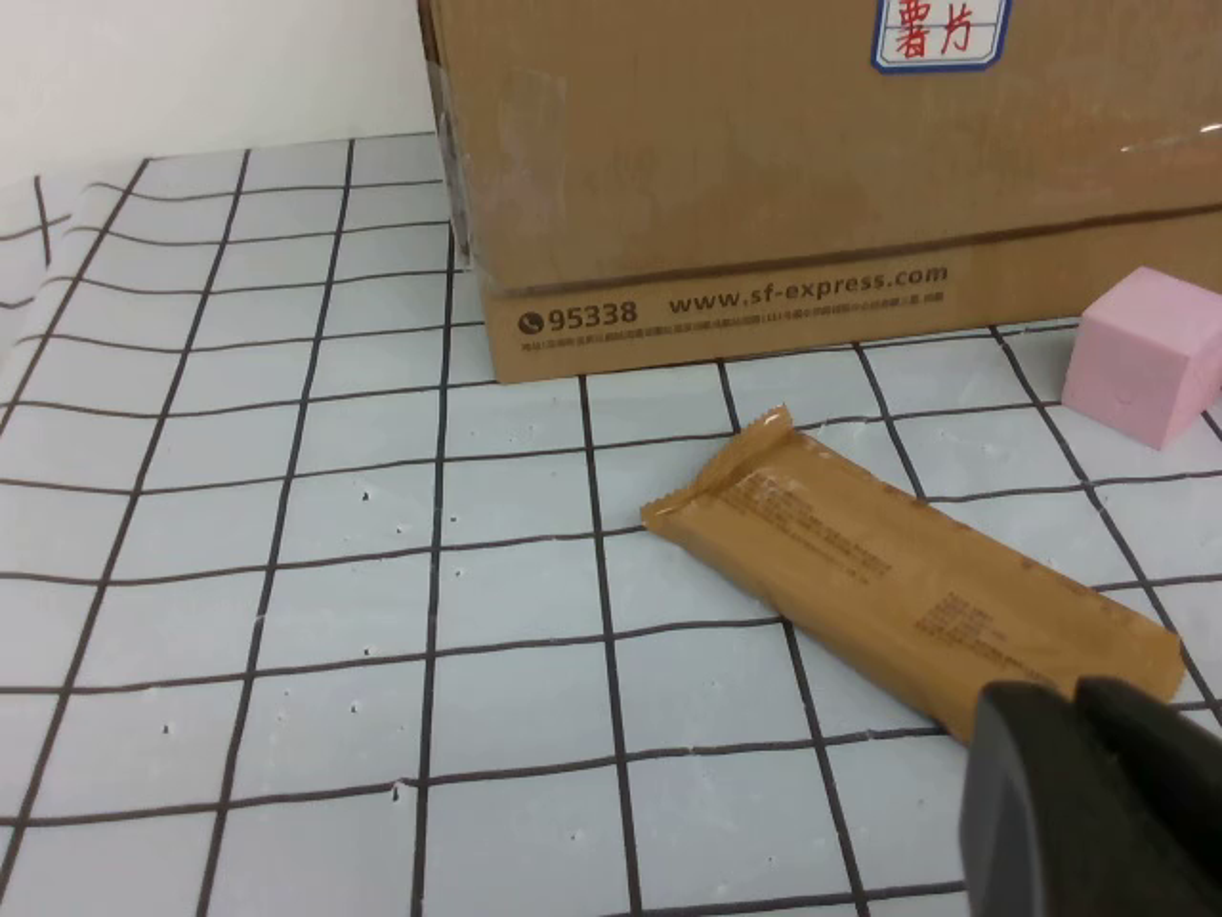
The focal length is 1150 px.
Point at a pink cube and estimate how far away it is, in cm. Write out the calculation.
Position in the image: (1146, 354)
Edges: (1122, 432), (1179, 280)
Size in the image = √((1179 - 1122)² + (432 - 280)²) = 162 px
Actual size ≈ 5.1 cm
Distance from the camera = focal length × actual size / size in the image = 1150 × 5.1 / 162 = 36.2 cm
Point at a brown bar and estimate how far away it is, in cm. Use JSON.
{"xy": [898, 574], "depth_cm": 30.4}
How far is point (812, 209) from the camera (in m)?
0.365
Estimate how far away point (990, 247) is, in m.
0.385
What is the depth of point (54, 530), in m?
0.365
